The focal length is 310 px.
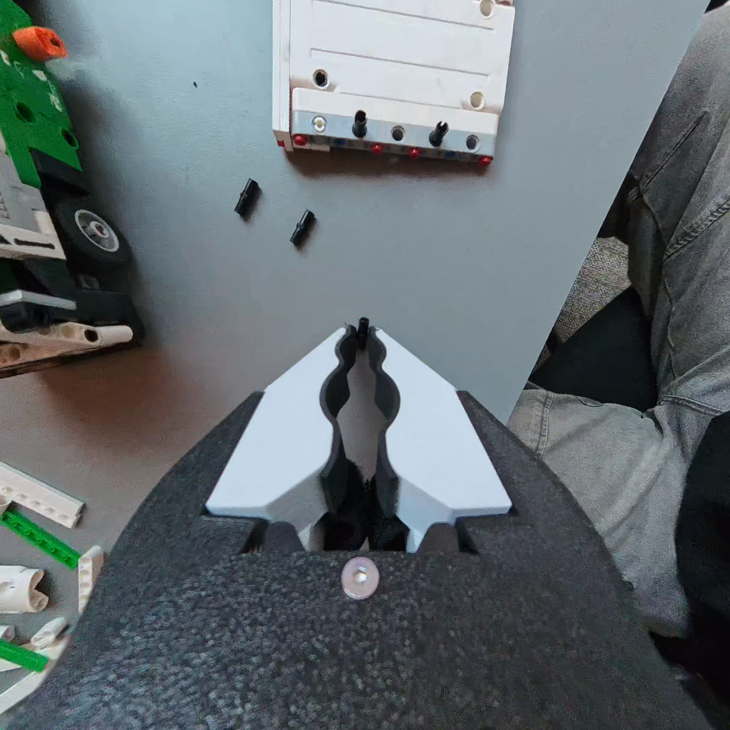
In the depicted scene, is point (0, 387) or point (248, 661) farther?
point (0, 387)

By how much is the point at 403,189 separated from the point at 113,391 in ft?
0.581

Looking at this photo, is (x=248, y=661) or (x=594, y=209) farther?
(x=594, y=209)

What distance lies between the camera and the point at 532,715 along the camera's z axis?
0.037m

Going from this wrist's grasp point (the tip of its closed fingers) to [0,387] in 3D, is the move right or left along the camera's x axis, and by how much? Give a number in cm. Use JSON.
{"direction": "left", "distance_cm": 18.9}

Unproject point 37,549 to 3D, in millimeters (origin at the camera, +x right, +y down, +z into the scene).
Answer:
(-187, 105, 175)

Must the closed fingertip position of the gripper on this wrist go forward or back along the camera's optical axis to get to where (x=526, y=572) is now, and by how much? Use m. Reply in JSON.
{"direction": "back", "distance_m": 0.099}

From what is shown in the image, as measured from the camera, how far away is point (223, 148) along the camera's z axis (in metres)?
0.139

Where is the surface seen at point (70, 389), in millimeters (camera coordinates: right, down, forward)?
(-153, 13, 159)

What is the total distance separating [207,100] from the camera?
135 millimetres

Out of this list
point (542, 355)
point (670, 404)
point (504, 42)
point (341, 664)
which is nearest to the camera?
point (341, 664)

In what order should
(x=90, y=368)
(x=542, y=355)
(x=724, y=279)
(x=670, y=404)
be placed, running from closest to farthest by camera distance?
(x=90, y=368)
(x=724, y=279)
(x=670, y=404)
(x=542, y=355)

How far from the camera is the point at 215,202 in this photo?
143 millimetres

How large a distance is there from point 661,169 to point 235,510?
0.377 meters

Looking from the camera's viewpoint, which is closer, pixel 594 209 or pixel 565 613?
pixel 565 613

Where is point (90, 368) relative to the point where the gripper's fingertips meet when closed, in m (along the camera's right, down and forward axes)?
(-0.141, 0.016, 0.004)

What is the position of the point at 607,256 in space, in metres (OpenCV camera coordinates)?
(0.679, -0.304, 0.857)

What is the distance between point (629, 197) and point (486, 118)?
0.790 feet

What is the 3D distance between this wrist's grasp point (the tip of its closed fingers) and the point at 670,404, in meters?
0.270

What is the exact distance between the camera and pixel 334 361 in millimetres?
110

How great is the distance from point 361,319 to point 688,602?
0.298 m

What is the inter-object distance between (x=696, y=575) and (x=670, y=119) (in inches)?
13.24

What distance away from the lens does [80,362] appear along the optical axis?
156mm

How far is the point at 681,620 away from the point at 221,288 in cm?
37.1

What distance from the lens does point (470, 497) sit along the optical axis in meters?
0.066

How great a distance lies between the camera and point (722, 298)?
8.28 inches

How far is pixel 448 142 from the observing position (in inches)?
5.07
